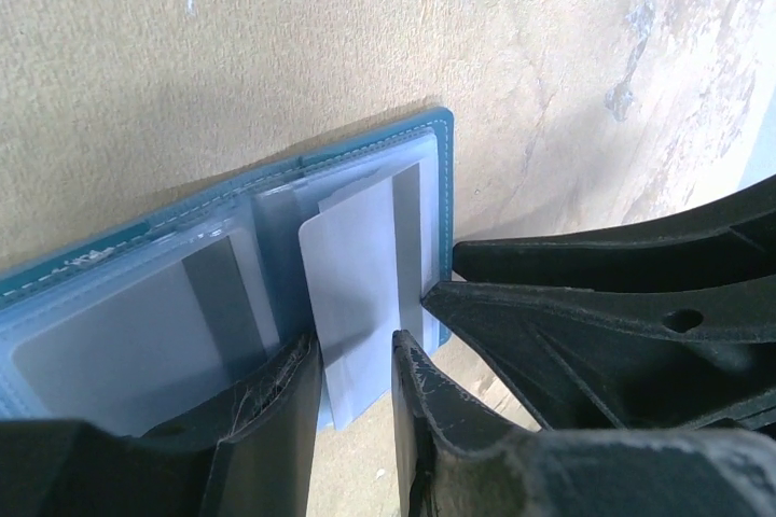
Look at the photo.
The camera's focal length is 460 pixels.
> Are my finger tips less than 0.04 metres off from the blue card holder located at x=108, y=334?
nope
